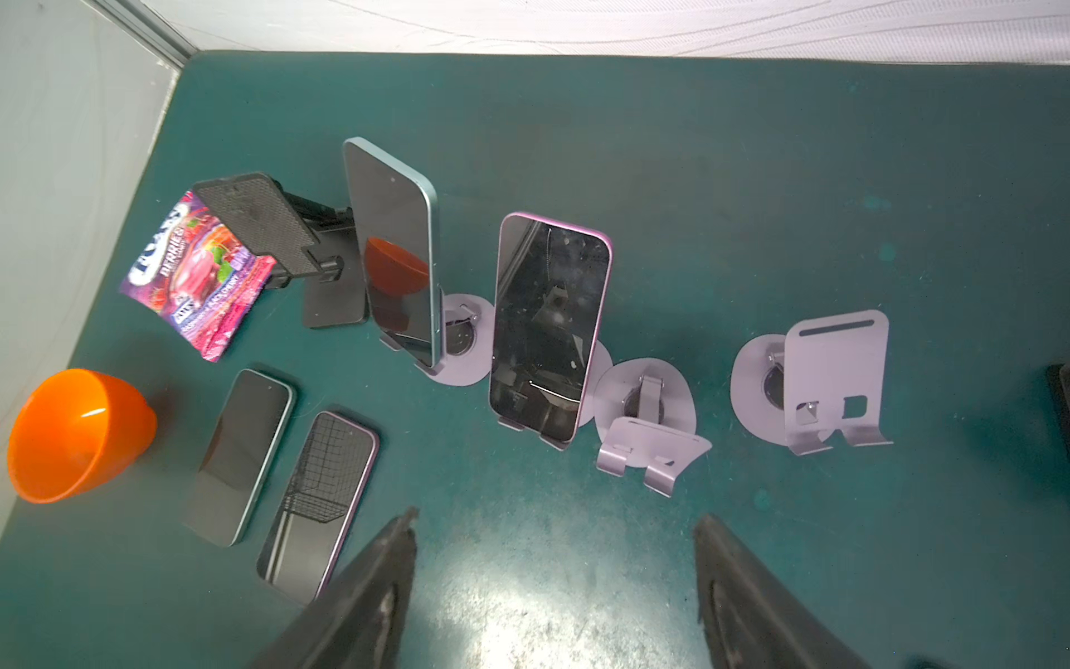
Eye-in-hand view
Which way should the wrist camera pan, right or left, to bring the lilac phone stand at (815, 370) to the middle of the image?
right

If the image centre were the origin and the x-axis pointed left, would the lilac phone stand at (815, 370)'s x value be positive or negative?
negative

